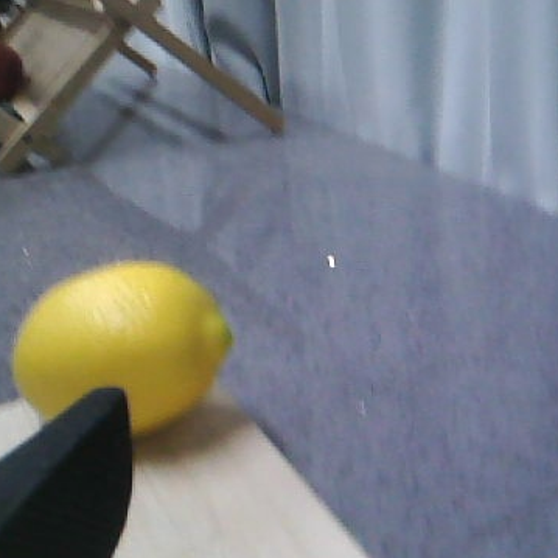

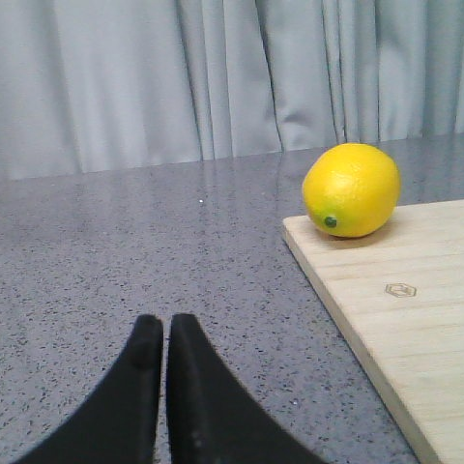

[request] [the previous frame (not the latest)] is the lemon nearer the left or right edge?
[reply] left
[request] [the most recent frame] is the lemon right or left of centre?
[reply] right
